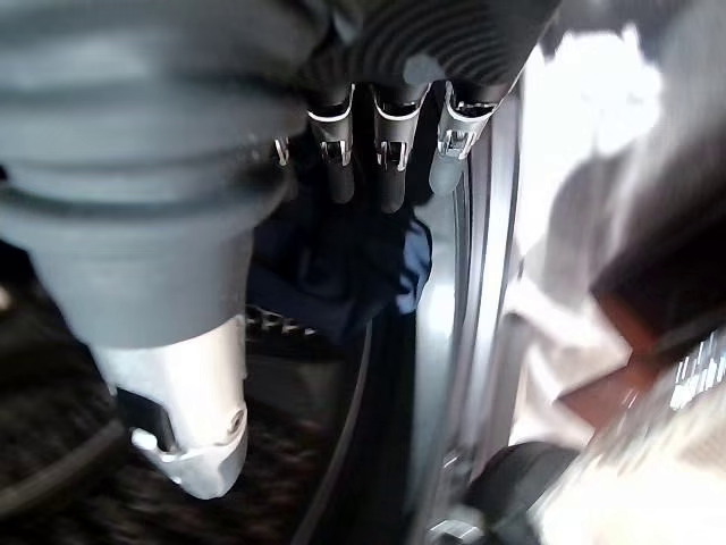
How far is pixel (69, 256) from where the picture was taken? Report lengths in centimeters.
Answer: 5.3 centimeters
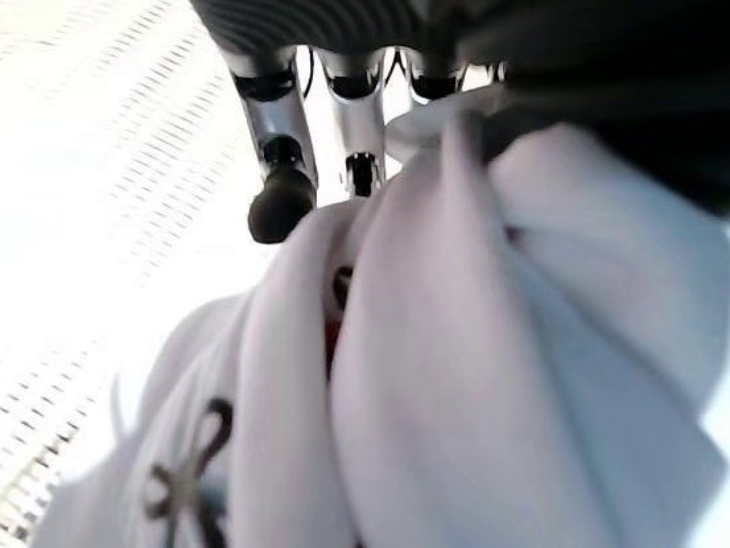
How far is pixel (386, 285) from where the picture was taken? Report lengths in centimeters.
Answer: 7.8 centimeters
